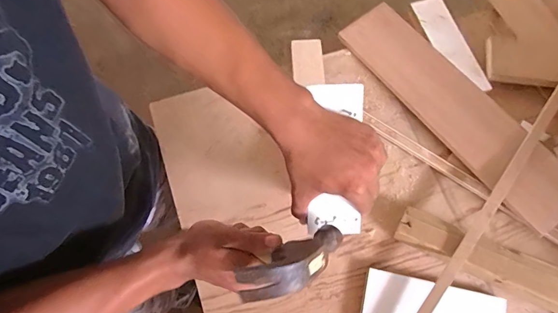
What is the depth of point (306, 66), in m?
0.69
